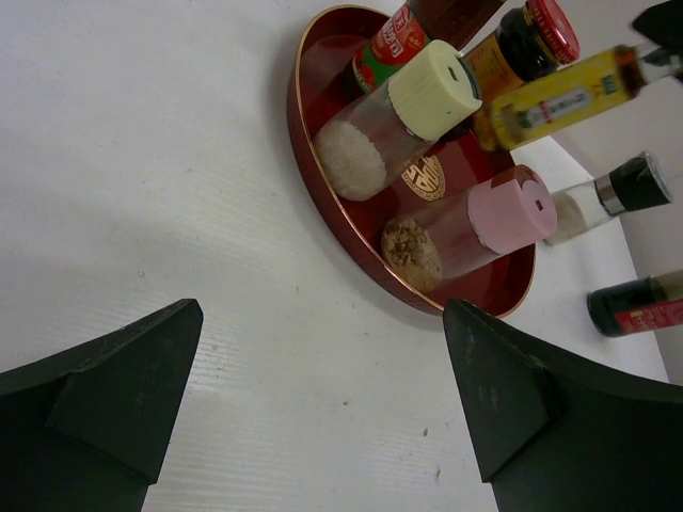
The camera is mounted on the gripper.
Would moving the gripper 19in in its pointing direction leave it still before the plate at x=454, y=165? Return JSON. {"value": false}
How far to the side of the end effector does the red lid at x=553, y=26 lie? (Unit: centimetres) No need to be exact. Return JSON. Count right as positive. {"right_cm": 17}
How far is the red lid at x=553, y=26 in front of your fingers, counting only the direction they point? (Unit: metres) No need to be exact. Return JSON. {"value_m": 0.26}
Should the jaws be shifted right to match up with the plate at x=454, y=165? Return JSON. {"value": true}
